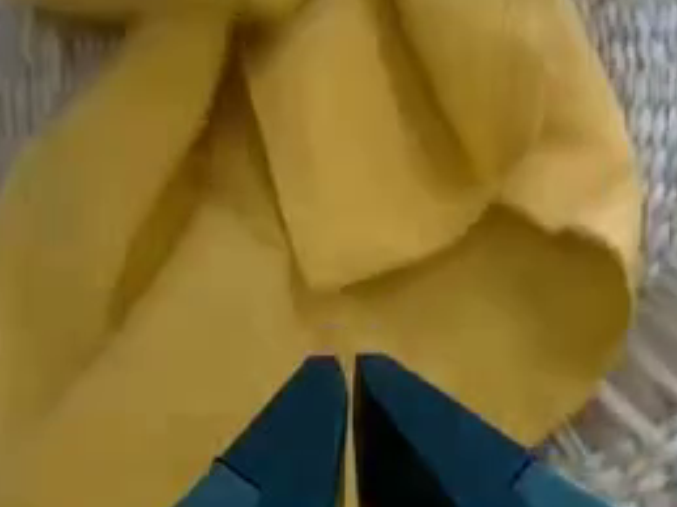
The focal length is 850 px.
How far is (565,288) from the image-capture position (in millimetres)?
236

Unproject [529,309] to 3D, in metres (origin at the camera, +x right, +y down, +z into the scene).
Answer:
(0.052, 0.015, 0.237)

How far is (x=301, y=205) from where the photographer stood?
24.5 cm

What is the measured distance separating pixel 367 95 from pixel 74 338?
112 millimetres

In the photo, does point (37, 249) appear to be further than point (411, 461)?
Yes

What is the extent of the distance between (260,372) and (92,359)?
46 mm

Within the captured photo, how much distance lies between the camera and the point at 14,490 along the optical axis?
0.682 feet

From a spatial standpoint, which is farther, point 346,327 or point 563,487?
point 346,327

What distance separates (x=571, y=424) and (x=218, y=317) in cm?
9.8

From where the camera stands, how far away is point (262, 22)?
10.48 inches

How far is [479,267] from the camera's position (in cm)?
24.3

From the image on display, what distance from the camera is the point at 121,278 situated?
0.240 m

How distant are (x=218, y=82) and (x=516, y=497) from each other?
0.714 feet

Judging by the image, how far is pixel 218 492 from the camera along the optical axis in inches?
2.72

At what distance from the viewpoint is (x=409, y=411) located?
3.41 inches

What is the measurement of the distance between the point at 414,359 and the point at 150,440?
0.073m

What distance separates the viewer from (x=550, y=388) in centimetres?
22.8

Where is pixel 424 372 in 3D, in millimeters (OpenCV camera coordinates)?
(23, 32, 229)

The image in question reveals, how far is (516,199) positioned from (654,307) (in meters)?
0.049

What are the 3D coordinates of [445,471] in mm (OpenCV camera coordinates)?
(9, 19, 73)

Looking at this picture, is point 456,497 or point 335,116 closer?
point 456,497
